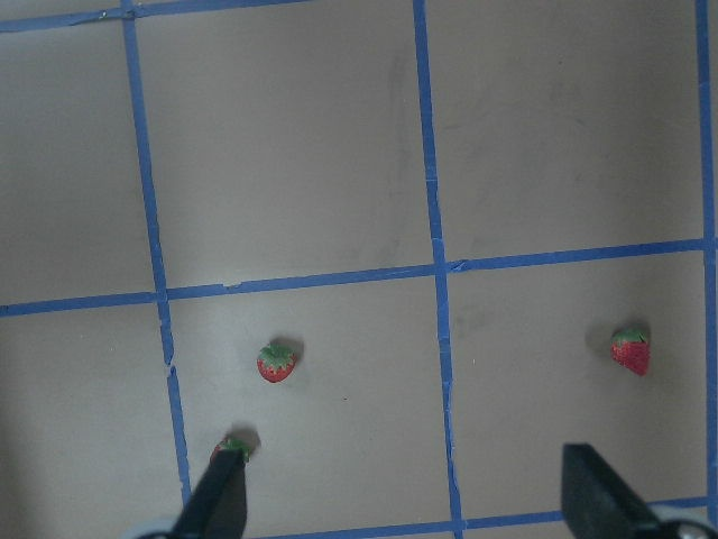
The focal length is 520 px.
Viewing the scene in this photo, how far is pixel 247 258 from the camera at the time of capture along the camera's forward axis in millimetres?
453

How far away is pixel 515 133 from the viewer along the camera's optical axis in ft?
1.452

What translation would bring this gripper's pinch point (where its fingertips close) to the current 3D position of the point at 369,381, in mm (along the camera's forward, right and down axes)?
(303, -4, 40)

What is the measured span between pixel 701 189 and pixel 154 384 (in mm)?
508

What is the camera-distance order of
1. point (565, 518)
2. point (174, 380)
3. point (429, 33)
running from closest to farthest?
point (565, 518), point (429, 33), point (174, 380)

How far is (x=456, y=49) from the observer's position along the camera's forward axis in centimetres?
43.5

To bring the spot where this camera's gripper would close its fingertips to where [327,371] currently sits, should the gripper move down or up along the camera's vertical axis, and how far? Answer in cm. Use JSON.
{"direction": "down", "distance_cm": 3.1}

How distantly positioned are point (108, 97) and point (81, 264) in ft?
0.475

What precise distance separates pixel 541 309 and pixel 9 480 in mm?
504

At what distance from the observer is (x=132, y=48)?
43.5 cm

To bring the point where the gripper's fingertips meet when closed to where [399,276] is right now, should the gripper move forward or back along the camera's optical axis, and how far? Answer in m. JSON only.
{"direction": "forward", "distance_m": 0.294}

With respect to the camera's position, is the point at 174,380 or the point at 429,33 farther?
the point at 174,380

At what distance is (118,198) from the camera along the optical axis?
44.7cm

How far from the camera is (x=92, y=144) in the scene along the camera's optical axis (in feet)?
1.452

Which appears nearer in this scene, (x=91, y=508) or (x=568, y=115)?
(x=568, y=115)

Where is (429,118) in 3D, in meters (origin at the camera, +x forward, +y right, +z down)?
(0.441, 0.058, -0.129)

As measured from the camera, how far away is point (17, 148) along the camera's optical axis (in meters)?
0.443

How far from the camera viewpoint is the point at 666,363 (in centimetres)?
46.3

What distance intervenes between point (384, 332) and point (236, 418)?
15.3 centimetres

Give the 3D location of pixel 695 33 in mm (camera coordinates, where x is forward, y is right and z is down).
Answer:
(435, 281, -200)

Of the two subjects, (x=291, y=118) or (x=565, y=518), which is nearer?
(x=565, y=518)

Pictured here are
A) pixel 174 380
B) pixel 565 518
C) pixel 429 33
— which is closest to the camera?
pixel 565 518

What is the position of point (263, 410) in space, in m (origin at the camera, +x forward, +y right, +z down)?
(0.466, -0.087, 0.124)

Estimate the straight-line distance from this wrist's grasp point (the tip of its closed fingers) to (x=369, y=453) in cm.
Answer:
32.7

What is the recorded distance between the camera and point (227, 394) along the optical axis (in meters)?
0.464

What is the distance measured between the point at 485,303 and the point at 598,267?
0.339 feet

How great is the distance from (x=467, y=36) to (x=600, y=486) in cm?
40.0
